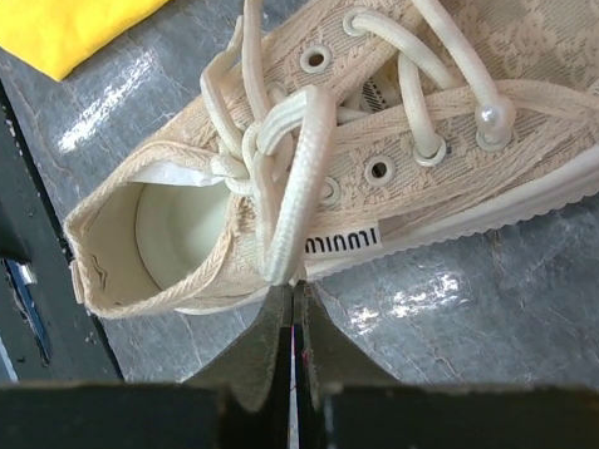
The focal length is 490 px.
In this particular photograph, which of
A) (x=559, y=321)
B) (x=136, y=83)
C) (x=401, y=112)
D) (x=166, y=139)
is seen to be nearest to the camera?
(x=401, y=112)

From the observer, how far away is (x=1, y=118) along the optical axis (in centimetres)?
33.3

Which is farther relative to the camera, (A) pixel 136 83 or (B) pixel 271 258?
(A) pixel 136 83

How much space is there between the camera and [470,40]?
143 millimetres

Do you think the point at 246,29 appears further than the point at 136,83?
No

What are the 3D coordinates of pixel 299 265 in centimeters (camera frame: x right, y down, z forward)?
(0.0, 1.1, 13.5)

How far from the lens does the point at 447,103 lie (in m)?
0.126

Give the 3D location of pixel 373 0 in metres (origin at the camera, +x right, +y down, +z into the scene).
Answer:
(0.020, -0.061, 0.133)

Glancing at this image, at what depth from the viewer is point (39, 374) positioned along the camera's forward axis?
1.166 ft

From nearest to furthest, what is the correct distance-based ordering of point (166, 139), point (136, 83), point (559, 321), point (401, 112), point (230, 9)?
point (401, 112)
point (166, 139)
point (559, 321)
point (230, 9)
point (136, 83)

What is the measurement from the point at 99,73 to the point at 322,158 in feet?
0.725

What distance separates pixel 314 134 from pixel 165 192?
0.390ft

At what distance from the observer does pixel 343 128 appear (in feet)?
0.431

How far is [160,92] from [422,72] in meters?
0.166

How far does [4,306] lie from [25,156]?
0.393 ft

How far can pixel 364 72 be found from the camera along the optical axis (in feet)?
0.433

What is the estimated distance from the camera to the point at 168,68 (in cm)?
25.0

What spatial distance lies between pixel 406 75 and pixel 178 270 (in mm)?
128

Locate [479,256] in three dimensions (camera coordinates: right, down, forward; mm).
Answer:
(68, 12, 185)

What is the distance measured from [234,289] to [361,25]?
94 millimetres

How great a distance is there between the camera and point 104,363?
12.55 inches

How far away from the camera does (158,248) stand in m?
0.213
